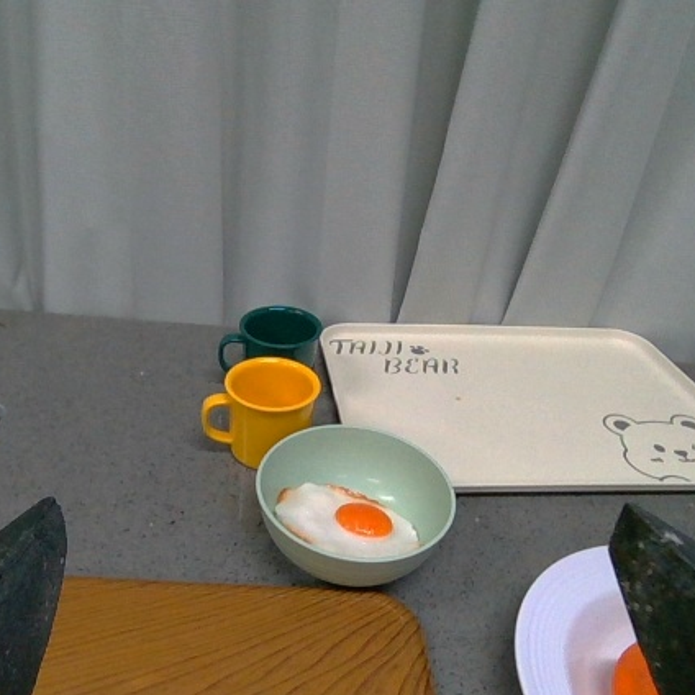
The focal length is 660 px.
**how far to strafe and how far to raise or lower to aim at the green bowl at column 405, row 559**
Right: 7.2 centimeters / down: 21.8 centimeters.

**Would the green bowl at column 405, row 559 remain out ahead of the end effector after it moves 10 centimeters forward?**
Yes.

